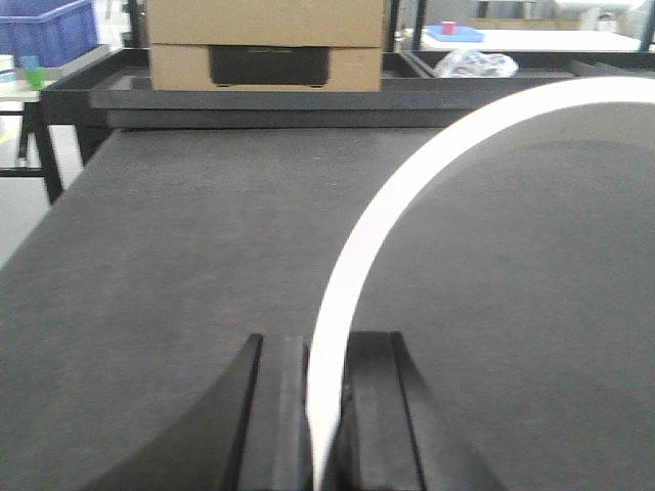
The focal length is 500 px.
Quick one: depth of the blue bin at (x=46, y=31) (centimeters)? No need to be exact. Number only. 150
Along the optical axis, what's the offset from the spot at (x=445, y=157) to the spot at (x=332, y=164) (centimeters)? No need to be exact. Number only. 78
What's the distance between the blue bin at (x=46, y=31) and the cardboard box at (x=267, y=46) (centimeters)? No need to be exact. Number only. 87
